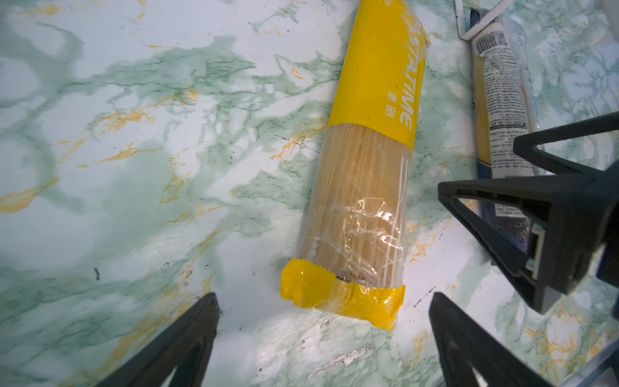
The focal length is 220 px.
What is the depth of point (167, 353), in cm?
6.6
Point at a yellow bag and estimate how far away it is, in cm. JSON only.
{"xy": [365, 187], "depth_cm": 14.8}
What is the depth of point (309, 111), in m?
0.187
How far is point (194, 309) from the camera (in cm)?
7.9
